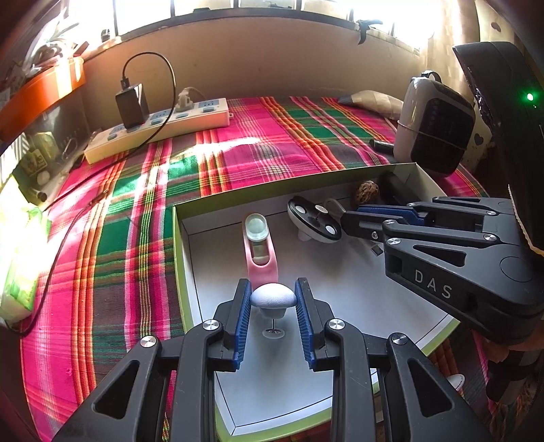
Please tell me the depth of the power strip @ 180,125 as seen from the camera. Roughly 25.3 centimetres.
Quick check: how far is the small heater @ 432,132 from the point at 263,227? ~23.2 centimetres
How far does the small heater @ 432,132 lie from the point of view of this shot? It's about 17.5 centimetres away.
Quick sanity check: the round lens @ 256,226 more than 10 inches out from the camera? nope
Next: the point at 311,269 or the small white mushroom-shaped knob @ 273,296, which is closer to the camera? The small white mushroom-shaped knob @ 273,296.
